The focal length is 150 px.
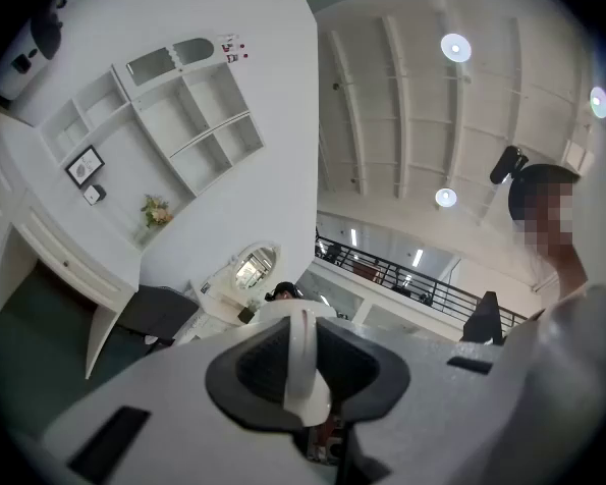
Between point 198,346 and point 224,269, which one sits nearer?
point 198,346

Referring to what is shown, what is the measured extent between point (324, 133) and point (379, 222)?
400.0 cm

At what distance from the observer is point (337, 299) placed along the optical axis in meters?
5.208

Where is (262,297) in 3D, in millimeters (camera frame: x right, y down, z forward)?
(-516, 691, 1838)

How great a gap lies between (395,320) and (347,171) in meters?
5.742

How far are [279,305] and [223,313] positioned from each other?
124.9cm

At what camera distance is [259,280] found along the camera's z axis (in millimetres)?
1824

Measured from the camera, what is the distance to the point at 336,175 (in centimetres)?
642.4

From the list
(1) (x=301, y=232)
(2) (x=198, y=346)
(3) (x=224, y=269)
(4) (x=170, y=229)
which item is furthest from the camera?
(1) (x=301, y=232)

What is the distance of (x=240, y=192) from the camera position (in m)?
1.268

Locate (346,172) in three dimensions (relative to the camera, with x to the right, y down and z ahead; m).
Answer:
(1.845, -2.959, 6.021)

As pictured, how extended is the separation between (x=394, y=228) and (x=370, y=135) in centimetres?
338.9

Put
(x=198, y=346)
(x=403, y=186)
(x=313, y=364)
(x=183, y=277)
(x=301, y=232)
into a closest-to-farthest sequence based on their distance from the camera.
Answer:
(x=198, y=346) < (x=313, y=364) < (x=183, y=277) < (x=301, y=232) < (x=403, y=186)

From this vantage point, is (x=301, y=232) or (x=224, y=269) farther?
(x=301, y=232)

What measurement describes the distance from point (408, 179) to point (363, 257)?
131.74 inches

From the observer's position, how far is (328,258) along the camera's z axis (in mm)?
5452

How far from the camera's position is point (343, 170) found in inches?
236.99

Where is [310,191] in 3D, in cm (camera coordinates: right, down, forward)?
(9.7, -70.8, 204.0)

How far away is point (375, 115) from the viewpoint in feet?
12.252

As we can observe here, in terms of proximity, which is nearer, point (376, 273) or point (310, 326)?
point (310, 326)

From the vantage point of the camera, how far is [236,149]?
3.604 ft

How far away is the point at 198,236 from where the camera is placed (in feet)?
3.585

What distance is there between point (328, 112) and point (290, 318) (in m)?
6.344
